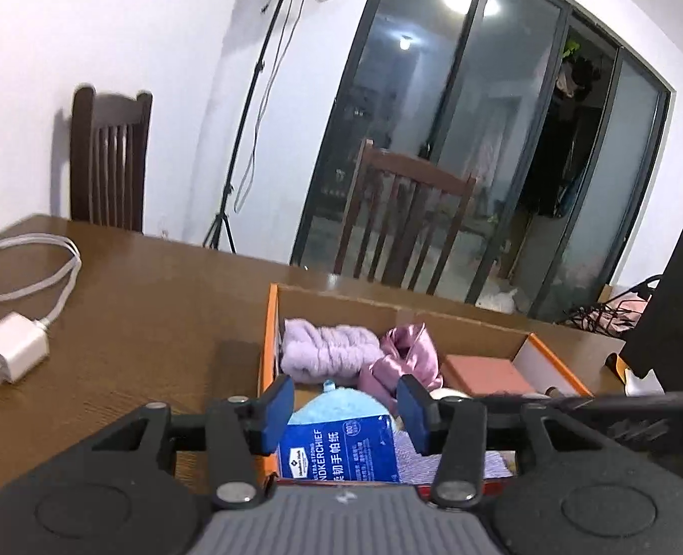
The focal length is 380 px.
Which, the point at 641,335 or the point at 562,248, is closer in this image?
the point at 641,335

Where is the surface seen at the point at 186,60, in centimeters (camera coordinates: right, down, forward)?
(-56.4, -79.7, 112.4)

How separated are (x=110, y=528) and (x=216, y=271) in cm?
49.4

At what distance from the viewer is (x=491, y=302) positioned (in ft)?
8.494

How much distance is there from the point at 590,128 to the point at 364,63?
64.24 inches

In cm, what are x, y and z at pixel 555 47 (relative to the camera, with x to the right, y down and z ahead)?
(129.9, -143.3, 171.2)

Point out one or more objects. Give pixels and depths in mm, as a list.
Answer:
- tissue pack (338,451): 215 mm

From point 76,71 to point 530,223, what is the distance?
2.986 meters

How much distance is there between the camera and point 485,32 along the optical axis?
1.696 m

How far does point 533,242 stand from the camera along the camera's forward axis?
2.649m

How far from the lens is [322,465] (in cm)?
20.9

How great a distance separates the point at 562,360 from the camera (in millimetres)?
566

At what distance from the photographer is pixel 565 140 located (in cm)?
224.4

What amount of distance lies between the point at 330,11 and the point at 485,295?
6.985ft

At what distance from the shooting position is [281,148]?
175.1 cm

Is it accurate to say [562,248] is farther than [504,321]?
Yes

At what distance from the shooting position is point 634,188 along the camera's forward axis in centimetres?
212.1

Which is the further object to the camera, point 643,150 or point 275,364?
point 643,150
